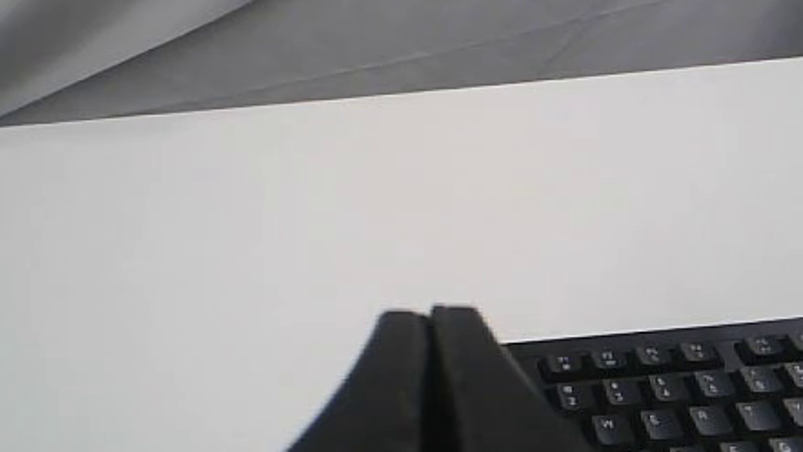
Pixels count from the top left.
Relative to the jaws, the side-to-side position of the keyboard at (x=751, y=410) is 125 millimeters right.
The approach-axis offset between the TCP and the keyboard at (x=751, y=410) is 191 millimeters.
